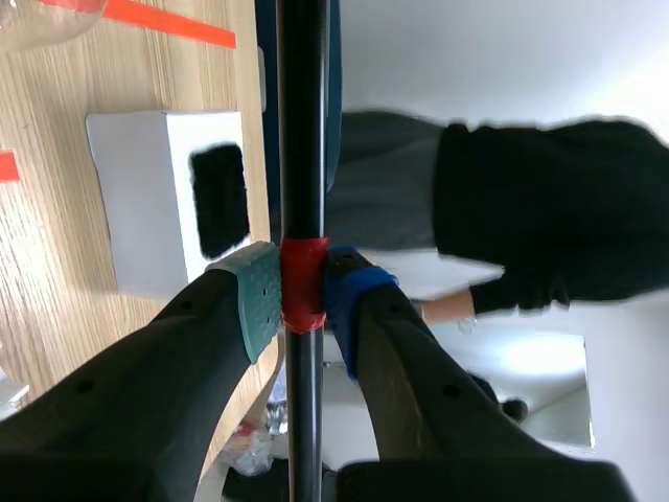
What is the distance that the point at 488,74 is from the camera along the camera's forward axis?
53.04 inches

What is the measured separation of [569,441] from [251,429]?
1.737 meters

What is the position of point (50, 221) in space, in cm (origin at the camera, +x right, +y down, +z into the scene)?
(-21.3, -2.0, 29.6)

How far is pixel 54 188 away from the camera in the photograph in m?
0.297

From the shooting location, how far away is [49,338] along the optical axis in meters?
0.303

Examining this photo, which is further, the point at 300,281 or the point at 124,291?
the point at 124,291

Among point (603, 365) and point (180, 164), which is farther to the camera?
point (603, 365)

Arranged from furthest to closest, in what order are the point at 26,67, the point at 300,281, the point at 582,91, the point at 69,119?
the point at 582,91 > the point at 69,119 > the point at 26,67 > the point at 300,281

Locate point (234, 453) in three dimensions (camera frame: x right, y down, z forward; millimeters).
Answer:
(-564, 1085, 2150)

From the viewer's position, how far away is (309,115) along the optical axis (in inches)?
4.13

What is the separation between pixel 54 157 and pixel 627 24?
1.535 meters

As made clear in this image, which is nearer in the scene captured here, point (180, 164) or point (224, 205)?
point (180, 164)

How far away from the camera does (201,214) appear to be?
0.345 metres

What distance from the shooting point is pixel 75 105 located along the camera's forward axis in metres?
0.306

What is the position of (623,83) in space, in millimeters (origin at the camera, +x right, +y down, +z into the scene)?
(903, -530, 1289)

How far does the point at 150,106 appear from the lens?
37.8cm

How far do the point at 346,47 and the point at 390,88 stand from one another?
20.2 cm

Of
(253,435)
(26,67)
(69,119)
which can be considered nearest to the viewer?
(26,67)

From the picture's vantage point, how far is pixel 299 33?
97 mm

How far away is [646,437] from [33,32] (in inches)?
110.88

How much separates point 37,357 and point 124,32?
270 millimetres

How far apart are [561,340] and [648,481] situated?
768 mm

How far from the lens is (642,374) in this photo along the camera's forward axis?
219.3 centimetres
